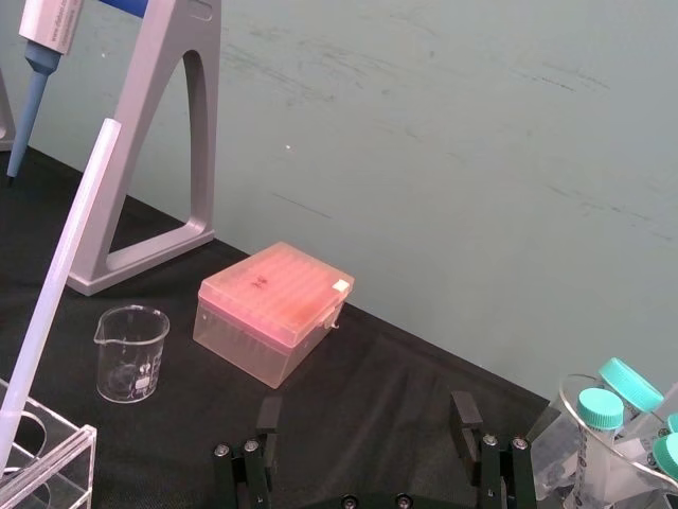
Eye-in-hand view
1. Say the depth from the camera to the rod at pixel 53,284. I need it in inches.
It's roughly 6.0 inches from the lens.
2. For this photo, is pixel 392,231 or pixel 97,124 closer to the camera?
Pixel 392,231 is nearer.
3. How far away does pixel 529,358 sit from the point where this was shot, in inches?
I'd say 26.5 inches.
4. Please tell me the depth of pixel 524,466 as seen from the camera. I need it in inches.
Estimated at 5.6 inches.
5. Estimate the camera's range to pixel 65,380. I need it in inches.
Pixel 65,380 sits about 10.0 inches away.
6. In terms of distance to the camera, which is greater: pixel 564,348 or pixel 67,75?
The more distant is pixel 67,75.
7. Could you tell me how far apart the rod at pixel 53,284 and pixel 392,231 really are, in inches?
It's about 22.1 inches.
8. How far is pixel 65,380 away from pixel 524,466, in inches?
Looks like 10.1 inches.
